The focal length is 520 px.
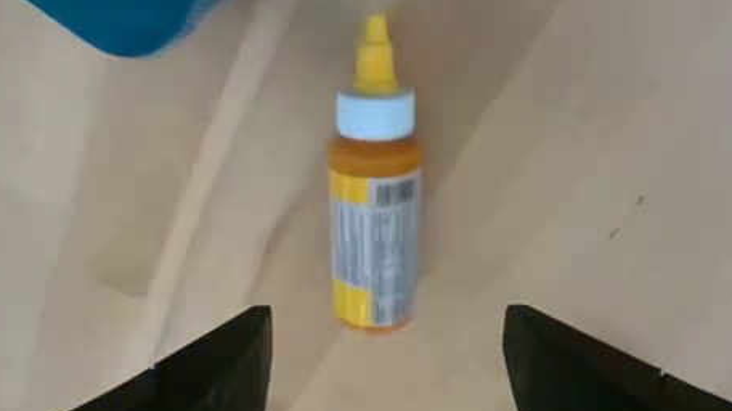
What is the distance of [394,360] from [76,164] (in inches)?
6.76

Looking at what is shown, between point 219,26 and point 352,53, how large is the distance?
0.050 meters

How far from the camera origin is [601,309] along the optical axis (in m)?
0.236

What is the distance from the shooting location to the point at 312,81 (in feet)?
0.659

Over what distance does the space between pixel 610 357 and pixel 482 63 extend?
138 mm

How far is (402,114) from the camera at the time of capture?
7.10 inches

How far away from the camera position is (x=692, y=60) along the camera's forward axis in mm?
192

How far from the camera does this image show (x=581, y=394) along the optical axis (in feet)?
0.251

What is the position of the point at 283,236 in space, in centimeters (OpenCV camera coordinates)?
(-3.7, 1.4, 22.9)

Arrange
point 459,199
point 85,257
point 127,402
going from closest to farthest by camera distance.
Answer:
1. point 127,402
2. point 459,199
3. point 85,257

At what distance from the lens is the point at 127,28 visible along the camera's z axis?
0.134 meters

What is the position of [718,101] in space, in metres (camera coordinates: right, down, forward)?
(0.130, -0.038, 0.198)

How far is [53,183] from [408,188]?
0.158 m

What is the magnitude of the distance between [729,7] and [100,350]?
1.011 feet

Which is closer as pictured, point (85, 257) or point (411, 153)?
point (411, 153)

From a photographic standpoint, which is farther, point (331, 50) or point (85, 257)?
point (85, 257)

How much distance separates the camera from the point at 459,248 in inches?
8.93

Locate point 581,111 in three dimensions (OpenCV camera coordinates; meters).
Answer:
(0.081, -0.035, 0.201)

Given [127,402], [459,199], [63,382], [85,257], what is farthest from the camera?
[63,382]

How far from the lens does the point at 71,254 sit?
238 millimetres

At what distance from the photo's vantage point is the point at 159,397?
2.53 inches

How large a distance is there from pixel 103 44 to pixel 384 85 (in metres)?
0.087

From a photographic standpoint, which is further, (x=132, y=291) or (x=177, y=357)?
(x=132, y=291)
